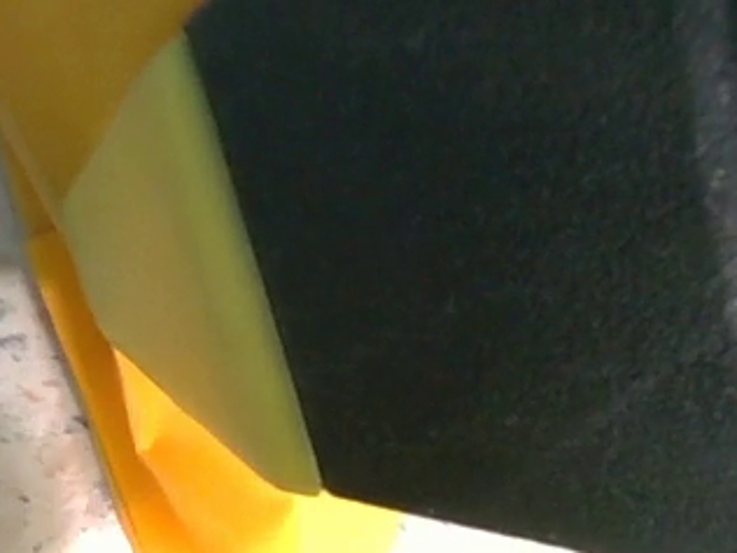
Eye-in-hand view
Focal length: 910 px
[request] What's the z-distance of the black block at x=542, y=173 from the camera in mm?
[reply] From where the picture was taken, the black block at x=542, y=173 is about 55 mm away.
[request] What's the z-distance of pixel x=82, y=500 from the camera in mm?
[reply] From where the picture was taken, pixel x=82, y=500 is about 108 mm away.
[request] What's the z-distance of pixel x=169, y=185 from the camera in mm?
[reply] From where the picture was taken, pixel x=169, y=185 is about 67 mm away.
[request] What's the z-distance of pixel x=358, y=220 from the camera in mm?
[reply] From where the picture was taken, pixel x=358, y=220 is about 61 mm away.
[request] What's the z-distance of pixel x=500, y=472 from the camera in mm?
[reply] From where the picture was taken, pixel x=500, y=472 is about 64 mm away.
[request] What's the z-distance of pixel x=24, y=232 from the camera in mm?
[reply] From where the picture was taken, pixel x=24, y=232 is about 102 mm away.
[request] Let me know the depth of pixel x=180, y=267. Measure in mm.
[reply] The estimated depth of pixel x=180, y=267 from the camera is 71 mm.
